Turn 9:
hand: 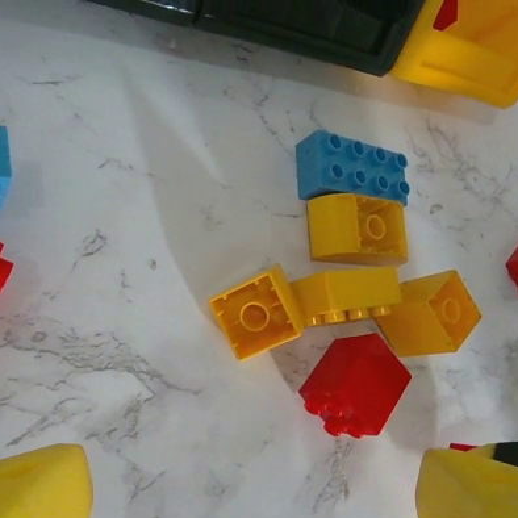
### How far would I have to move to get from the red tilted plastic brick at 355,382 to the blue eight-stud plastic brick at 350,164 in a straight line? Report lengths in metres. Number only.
0.116

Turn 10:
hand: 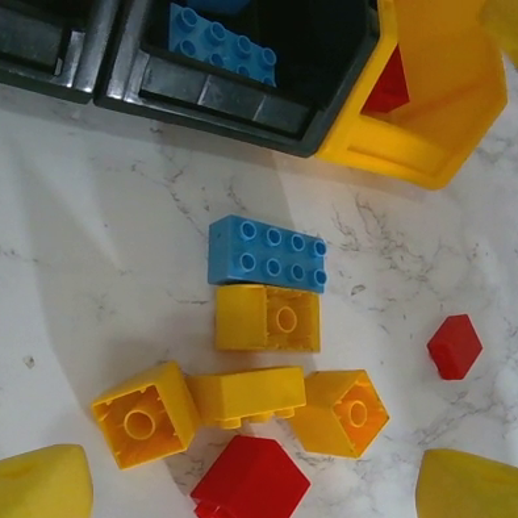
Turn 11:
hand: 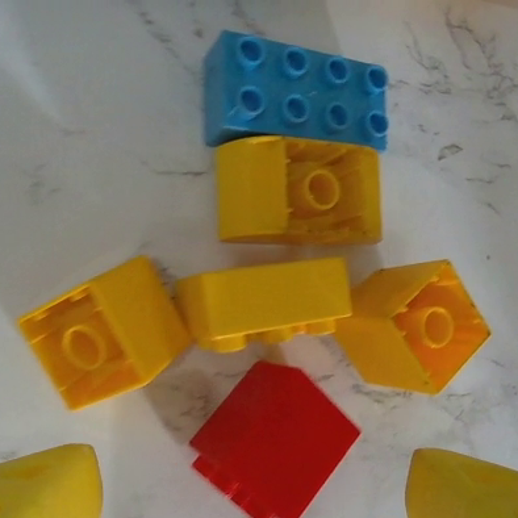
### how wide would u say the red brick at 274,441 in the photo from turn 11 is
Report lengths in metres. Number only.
0.043

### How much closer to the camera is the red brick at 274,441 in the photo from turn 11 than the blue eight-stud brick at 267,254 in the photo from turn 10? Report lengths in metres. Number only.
0.109

